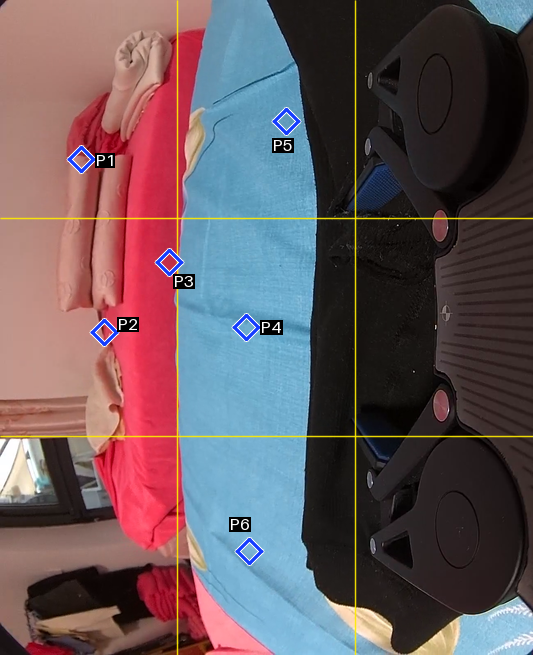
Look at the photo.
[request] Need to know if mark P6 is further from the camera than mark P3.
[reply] No.
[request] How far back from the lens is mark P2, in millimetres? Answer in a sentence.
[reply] The depth of mark P2 is 1168 millimeters.
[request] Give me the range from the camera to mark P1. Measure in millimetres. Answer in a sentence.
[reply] From the look of it, mark P1 is 695 millimeters from the camera.
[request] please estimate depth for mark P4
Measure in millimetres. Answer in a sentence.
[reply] The estimated depth of mark P4 from the camera is 250 millimeters.
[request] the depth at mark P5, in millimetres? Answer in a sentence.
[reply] Mark P5 sits 198 millimeters from the camera.
